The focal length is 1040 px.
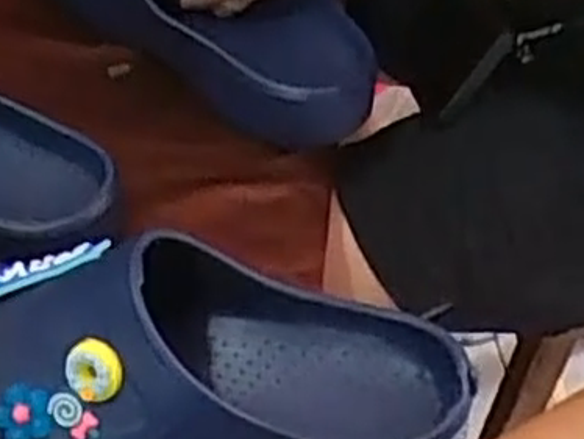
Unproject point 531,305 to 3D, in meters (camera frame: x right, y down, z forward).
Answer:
(0.147, 0.054, 0.665)

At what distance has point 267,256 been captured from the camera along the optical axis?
560 mm

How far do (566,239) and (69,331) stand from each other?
0.333m

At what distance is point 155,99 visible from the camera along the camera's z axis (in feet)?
2.181

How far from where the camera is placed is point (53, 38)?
0.718 metres

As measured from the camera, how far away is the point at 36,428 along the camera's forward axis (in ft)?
1.379

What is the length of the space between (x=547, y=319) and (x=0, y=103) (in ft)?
1.198

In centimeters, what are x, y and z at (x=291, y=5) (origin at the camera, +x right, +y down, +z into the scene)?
(-0.1, -13.4, 66.3)

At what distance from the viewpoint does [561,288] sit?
0.655m

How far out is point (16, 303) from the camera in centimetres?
44.9

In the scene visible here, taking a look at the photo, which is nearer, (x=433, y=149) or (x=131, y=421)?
(x=131, y=421)

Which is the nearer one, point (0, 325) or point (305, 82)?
point (0, 325)

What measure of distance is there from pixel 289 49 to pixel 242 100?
45mm

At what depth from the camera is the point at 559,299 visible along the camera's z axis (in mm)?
663

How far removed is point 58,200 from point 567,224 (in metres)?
0.299

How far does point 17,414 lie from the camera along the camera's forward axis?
0.422 metres

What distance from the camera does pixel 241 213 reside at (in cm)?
57.0

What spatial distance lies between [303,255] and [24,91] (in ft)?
0.868

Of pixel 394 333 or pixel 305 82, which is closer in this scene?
pixel 394 333

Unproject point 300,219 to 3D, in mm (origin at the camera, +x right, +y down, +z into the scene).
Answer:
(4, 0, 578)

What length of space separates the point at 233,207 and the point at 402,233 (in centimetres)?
12.2

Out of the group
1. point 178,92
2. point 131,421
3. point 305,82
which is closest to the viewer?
point 131,421

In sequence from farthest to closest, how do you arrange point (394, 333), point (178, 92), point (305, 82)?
point (178, 92), point (305, 82), point (394, 333)
